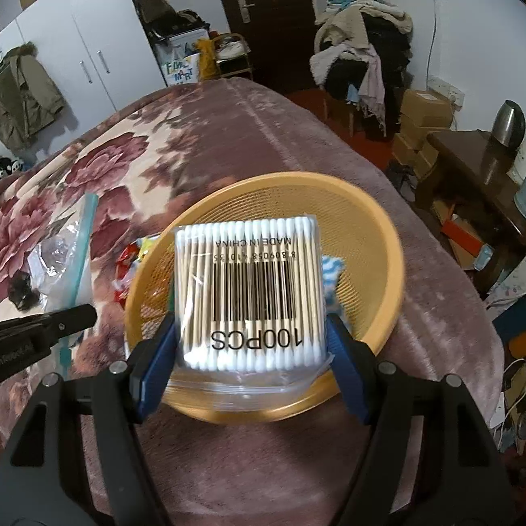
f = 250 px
Width-wise, the cotton swab pack comes in at 63 mm.
The estimated depth of the cotton swab pack from the camera is 104 mm.
Relative to the camera, the blanket located at 181,143 sits at a depth of 622 mm.
